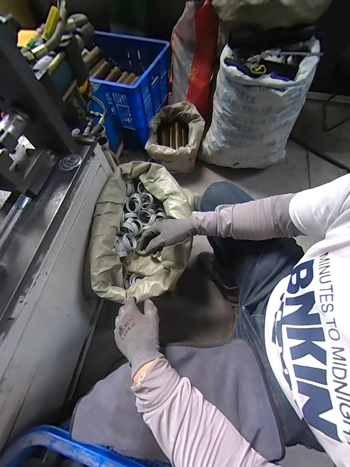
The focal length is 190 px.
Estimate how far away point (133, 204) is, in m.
0.70
